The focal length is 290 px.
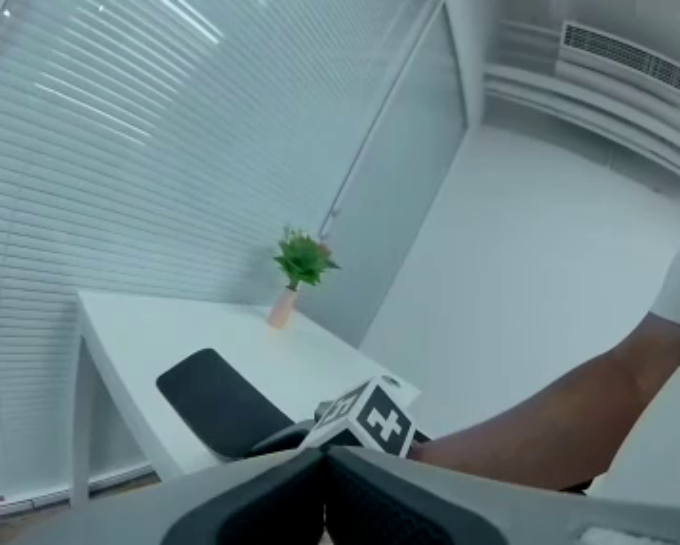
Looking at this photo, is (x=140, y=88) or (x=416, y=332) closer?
(x=140, y=88)

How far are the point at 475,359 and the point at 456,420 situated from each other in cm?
49.7

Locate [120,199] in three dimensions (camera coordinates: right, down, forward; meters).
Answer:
(-0.480, -0.172, 0.536)

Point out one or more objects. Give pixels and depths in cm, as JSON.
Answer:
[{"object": "mat", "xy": [218, 401], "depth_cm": 38.8}]

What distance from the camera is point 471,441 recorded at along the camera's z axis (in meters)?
0.228

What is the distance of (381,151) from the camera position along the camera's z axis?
132.6cm

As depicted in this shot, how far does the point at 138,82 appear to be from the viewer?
46.5 centimetres

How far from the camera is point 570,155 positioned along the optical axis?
200.5 centimetres

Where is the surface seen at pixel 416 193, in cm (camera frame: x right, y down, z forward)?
(50.6, -53.0, 186.9)

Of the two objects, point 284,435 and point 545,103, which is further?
point 545,103

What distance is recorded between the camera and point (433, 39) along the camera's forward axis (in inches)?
50.71

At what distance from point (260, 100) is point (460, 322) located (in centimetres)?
193.9

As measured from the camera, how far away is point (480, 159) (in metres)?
2.204

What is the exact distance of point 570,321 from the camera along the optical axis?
1.822 metres

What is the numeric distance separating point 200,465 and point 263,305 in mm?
817

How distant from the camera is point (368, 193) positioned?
1.380 m

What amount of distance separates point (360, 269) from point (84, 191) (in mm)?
1364
